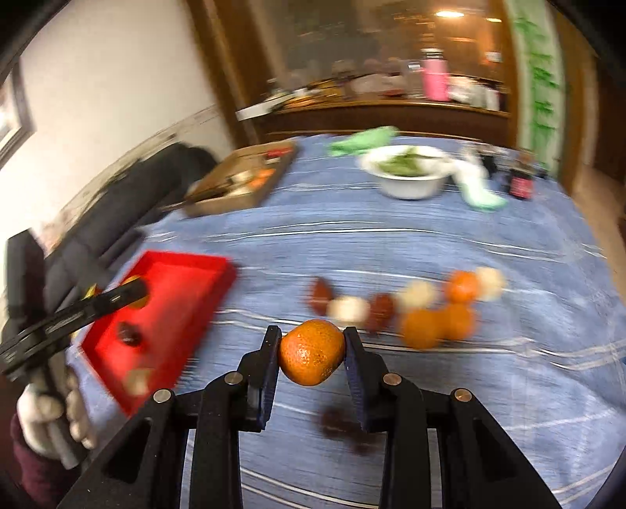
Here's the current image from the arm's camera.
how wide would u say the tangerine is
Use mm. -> 33 millimetres.
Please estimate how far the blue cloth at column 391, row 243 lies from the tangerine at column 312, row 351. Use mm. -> 221 millimetres.
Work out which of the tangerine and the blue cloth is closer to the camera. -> The tangerine.
